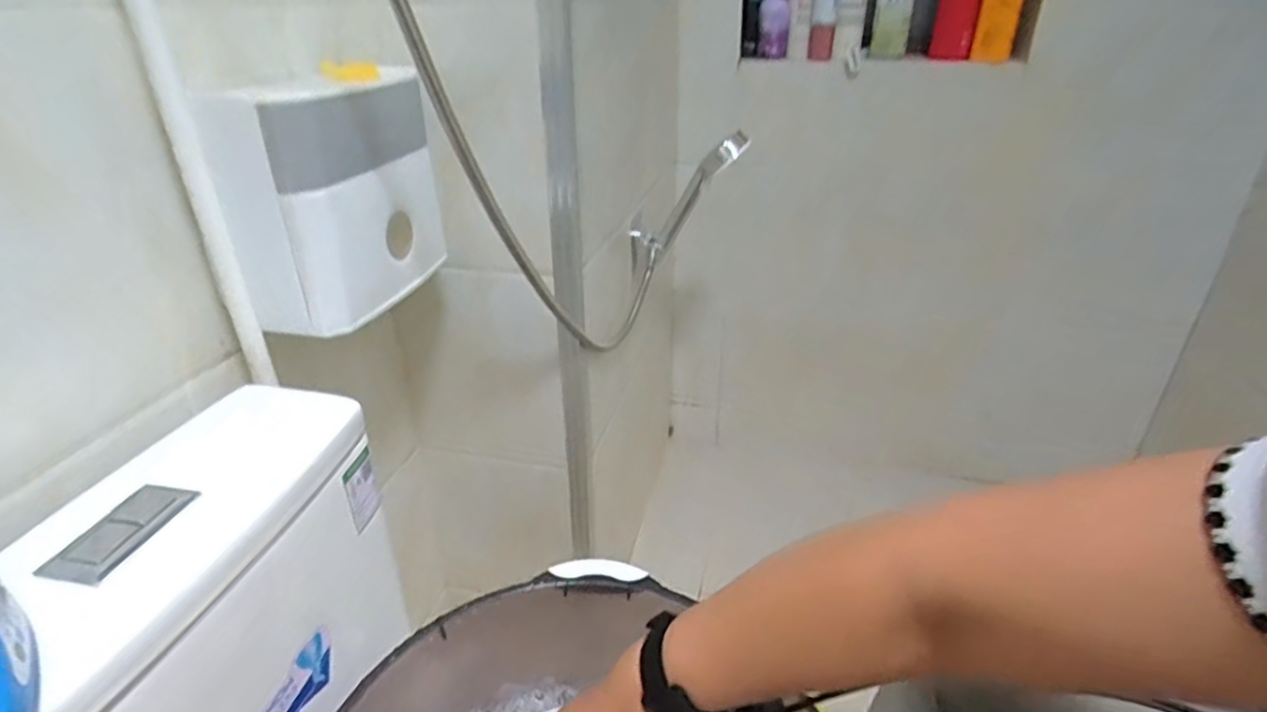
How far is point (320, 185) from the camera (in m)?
0.603
